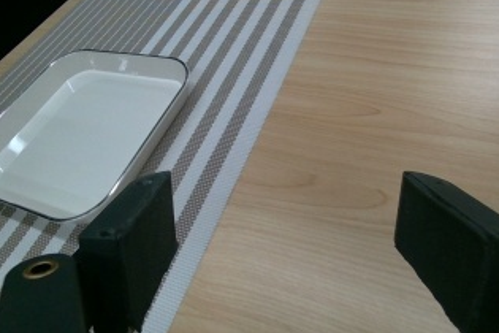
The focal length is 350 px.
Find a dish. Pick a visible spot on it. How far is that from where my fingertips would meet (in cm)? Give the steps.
Where the fingertips would meet: pixel (284, 192), depth ≈ 11.2 cm
Dish: pixel (64, 149), depth ≈ 26.9 cm
Forward = object depth - fingertip depth = 26.9 - 11.2 = 15.7 cm
Right of the fingertips ≈ -16.0 cm
Down from the fingertips ≈ -2.4 cm
Distance = √(forward² + right² + down²) = √(15.7² + (-16.0)² + (-2.4)²) = 22.5 cm
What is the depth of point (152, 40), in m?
0.33
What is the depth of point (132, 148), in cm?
25.4
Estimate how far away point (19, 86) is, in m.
0.34
